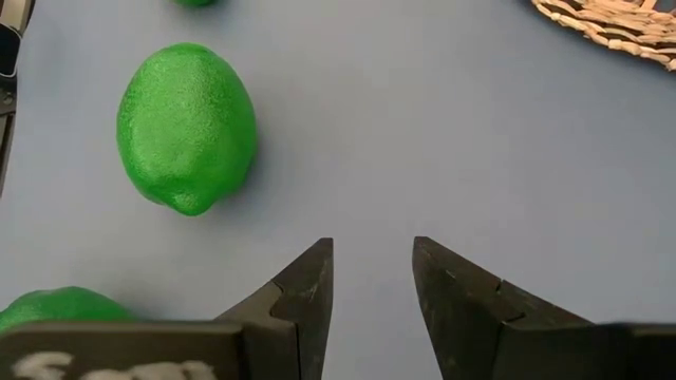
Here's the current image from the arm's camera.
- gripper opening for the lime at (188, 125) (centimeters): 6.9
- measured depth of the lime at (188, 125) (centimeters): 15.3
